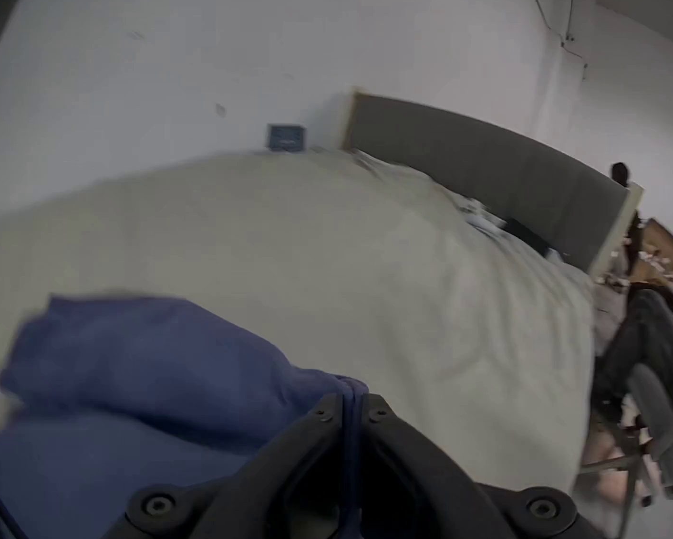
(1) Can you estimate how far the spot at pixel x=212, y=105 is from the spot at pixel x=341, y=106? Use millimeters.
Solution: 620mm
(2) Does the gap between the lens and the spot at pixel x=486, y=397 exceed 200mm?
Solution: yes
(3) Which of these two is further from the camera: the spot at pixel x=341, y=106, the spot at pixel x=130, y=351?
Solution: the spot at pixel x=341, y=106
(4) How far off is the spot at pixel x=135, y=150 from whoever took this picture? Use millimeters.
Solution: 688mm
